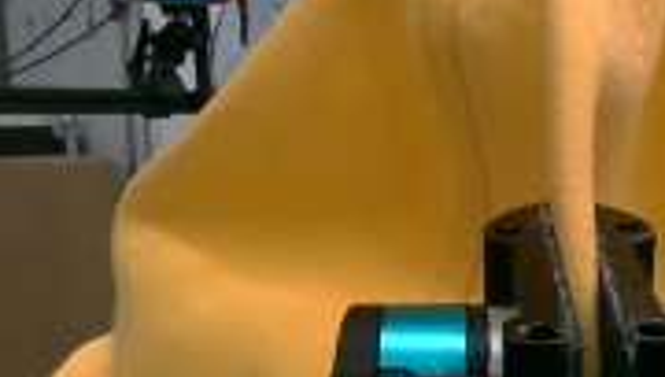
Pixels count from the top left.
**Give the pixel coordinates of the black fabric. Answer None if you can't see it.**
None

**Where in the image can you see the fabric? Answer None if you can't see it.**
<570, 109>

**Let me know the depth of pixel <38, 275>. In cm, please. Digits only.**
193

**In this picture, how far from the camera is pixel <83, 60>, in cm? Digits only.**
232

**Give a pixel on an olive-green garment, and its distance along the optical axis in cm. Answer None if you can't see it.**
None

